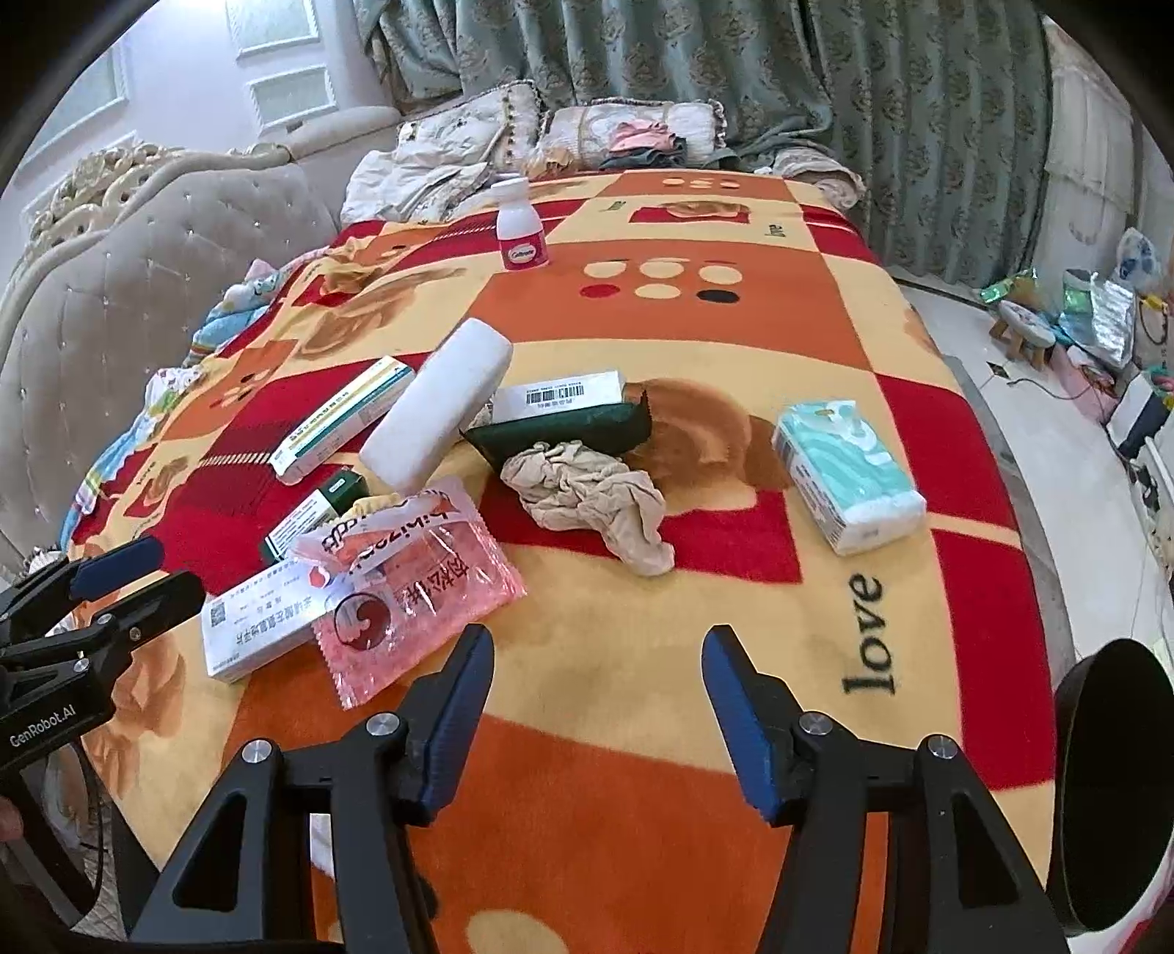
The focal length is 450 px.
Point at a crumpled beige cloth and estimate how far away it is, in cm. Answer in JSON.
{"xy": [595, 500], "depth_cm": 18.9}
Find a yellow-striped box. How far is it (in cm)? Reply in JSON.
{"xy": [342, 419], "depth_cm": 27.9}
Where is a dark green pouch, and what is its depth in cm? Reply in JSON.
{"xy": [566, 434], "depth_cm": 21.3}
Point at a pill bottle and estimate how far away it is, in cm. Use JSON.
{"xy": [522, 228], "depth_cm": 39.3}
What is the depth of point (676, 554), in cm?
20.1
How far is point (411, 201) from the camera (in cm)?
114.8
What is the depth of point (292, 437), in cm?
27.8
